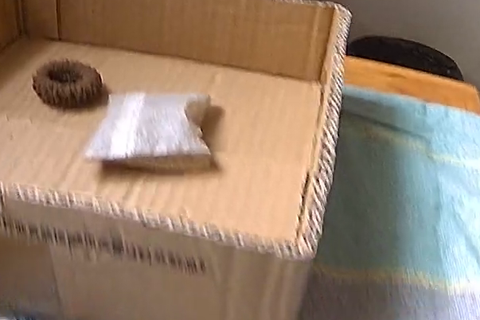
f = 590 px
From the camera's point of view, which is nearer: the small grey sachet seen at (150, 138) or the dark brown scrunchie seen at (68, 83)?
The small grey sachet.

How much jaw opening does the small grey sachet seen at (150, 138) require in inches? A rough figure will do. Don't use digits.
Two inches.

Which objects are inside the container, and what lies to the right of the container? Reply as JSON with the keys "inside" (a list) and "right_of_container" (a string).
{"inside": ["brown ring-shaped item", "small pale packet"], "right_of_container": "blue-green cloth"}

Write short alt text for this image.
A dark brown ring and a small silvery-white packet in an open cardboard box.

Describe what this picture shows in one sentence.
An open cardboard box with a rope-like trim along its rim holds a brown ring-shaped item and a small pale packet, with a blue-green cloth beside it.

